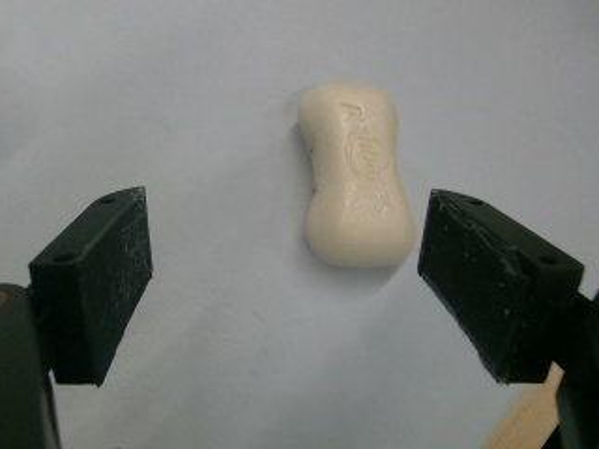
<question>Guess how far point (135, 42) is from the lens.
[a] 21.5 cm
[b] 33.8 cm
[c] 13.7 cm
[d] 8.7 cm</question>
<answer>a</answer>
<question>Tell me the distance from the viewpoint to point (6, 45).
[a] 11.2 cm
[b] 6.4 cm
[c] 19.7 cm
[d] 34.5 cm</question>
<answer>c</answer>
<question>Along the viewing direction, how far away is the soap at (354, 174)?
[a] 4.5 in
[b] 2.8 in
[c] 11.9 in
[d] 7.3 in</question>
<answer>d</answer>
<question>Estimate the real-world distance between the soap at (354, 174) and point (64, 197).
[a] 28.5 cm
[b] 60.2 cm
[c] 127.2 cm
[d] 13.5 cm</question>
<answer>d</answer>
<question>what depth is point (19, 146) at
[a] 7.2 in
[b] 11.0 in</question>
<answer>a</answer>
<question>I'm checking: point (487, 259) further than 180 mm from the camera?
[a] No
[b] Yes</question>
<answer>a</answer>
